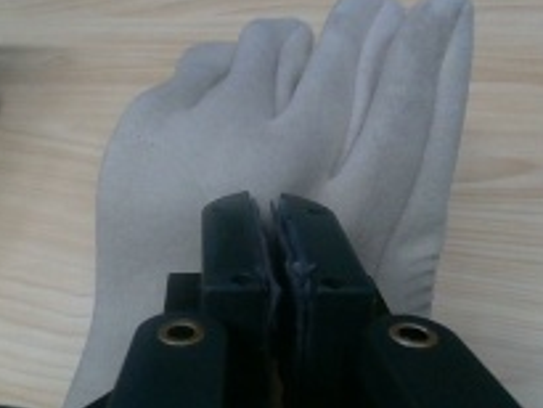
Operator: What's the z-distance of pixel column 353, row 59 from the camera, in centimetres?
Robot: 12.3
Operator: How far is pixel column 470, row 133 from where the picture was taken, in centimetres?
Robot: 26.5
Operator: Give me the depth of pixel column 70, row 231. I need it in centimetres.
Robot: 26.3
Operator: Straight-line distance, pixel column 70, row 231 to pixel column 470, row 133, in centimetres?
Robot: 18.6
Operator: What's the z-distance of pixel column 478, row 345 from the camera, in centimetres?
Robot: 20.3
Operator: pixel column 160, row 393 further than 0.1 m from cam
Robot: No.
